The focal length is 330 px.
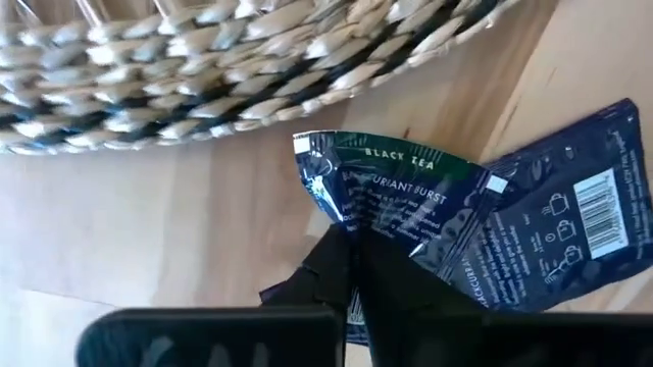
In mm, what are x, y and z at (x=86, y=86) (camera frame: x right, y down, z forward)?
(-54, -23, 73)

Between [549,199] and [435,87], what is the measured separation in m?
0.05

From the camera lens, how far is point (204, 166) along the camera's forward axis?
0.09 m

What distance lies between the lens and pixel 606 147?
9.2 centimetres

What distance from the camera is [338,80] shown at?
0.256 ft

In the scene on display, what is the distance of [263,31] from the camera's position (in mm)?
70

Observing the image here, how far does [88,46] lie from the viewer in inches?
2.73

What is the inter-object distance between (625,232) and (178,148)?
13.6 cm

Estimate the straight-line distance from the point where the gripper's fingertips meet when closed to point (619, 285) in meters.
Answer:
0.10

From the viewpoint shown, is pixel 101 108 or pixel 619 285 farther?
pixel 619 285

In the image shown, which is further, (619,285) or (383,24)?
(619,285)

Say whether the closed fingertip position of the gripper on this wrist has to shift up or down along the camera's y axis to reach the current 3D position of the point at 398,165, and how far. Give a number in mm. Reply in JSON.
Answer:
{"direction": "up", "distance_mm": 25}

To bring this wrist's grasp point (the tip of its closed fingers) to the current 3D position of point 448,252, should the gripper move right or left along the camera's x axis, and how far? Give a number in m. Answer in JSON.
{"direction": "right", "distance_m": 0.026}

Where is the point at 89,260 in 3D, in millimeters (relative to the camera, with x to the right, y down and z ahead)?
(-71, 22, 97)

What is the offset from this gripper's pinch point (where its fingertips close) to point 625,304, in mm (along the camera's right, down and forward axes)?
(100, 25, 12)

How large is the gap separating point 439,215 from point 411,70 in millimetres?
41

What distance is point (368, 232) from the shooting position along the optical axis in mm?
96

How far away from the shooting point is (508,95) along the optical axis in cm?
8.5

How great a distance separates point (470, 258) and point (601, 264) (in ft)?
0.15

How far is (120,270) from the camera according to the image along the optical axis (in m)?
0.10

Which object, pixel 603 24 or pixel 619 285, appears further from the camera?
pixel 619 285

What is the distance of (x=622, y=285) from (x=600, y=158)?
0.06 metres

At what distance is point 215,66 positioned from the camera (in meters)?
0.07

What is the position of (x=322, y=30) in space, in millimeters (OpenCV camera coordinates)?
(-1, -34, 72)

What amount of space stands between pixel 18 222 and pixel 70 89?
4.6 cm
